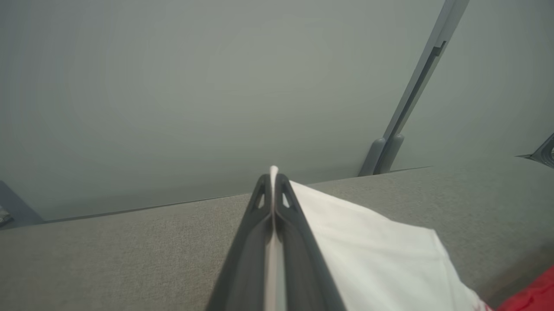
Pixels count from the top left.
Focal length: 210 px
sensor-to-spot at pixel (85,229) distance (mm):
196
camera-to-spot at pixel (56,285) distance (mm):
155
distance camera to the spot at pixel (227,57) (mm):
294
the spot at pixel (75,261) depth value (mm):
171
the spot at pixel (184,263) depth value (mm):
181
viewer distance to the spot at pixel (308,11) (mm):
284
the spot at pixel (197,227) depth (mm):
210
